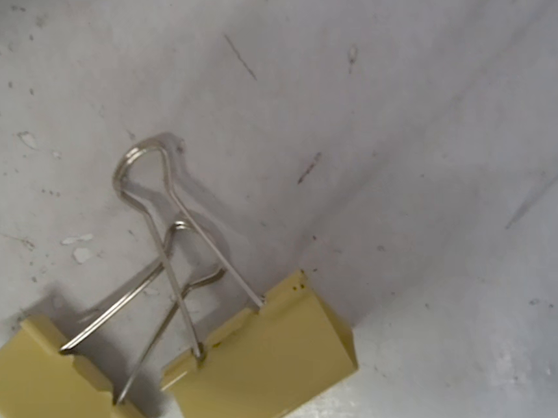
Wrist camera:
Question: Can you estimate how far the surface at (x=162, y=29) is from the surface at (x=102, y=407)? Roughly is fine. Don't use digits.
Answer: Ten centimetres.

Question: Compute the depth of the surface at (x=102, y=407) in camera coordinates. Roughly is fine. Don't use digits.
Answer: Thirteen centimetres.

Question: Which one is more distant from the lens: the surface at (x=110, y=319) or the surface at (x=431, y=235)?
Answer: The surface at (x=110, y=319).

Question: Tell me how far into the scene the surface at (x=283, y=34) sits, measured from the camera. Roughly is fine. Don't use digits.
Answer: Twelve centimetres.

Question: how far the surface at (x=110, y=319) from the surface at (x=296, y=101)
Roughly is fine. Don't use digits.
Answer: Nine centimetres.

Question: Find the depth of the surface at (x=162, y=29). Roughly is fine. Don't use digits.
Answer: Thirteen centimetres.

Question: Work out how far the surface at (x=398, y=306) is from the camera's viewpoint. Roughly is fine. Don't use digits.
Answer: Twelve centimetres.

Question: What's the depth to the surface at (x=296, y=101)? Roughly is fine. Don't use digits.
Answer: Twelve centimetres.

